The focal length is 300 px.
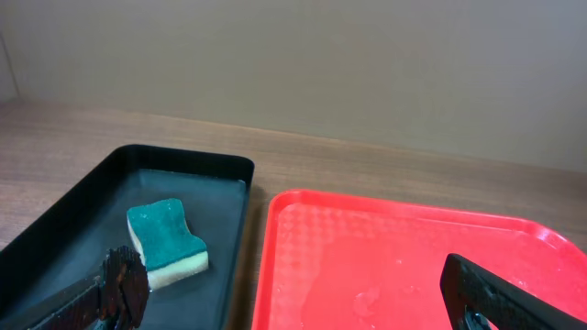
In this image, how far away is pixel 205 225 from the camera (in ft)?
1.125

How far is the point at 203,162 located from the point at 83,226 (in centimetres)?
15.7

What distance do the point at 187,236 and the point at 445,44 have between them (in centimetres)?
53.9

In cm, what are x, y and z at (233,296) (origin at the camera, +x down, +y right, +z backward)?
(12.1, -5.6, -27.4)

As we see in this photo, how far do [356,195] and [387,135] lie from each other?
237mm

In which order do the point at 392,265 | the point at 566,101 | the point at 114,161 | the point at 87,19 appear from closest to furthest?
the point at 392,265 → the point at 114,161 → the point at 87,19 → the point at 566,101

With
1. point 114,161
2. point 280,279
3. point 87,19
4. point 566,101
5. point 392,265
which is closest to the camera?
point 280,279

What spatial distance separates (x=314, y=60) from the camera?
55.2 centimetres

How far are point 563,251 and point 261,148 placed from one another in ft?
1.531

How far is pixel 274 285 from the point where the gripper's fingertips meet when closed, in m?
0.210

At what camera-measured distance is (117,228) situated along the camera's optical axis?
0.320 m

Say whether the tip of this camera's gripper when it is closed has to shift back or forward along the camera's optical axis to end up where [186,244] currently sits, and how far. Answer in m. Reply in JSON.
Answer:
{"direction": "forward", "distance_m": 0.180}

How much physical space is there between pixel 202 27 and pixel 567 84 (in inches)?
27.86

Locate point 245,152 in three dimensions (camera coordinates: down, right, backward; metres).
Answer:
(-0.023, -0.085, -0.518)

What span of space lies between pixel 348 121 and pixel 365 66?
4.43 inches

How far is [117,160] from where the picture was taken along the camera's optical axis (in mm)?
385

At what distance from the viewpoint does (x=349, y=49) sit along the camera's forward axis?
1.778 ft

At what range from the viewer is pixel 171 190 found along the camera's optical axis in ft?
1.275

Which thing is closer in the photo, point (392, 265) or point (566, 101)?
point (392, 265)

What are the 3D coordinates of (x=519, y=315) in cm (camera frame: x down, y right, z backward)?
(3.3, 4.9, -6.4)

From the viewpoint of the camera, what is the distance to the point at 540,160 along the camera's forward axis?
66.8 cm

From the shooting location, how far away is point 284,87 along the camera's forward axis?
22.73 inches

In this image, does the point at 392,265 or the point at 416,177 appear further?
the point at 416,177

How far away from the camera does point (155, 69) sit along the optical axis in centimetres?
55.7

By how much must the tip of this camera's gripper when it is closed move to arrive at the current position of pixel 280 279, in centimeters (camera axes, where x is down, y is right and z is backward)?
(7.9, -1.3, -19.9)

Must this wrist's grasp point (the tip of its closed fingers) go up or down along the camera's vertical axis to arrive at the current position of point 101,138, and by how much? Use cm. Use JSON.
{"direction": "up", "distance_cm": 7.8}
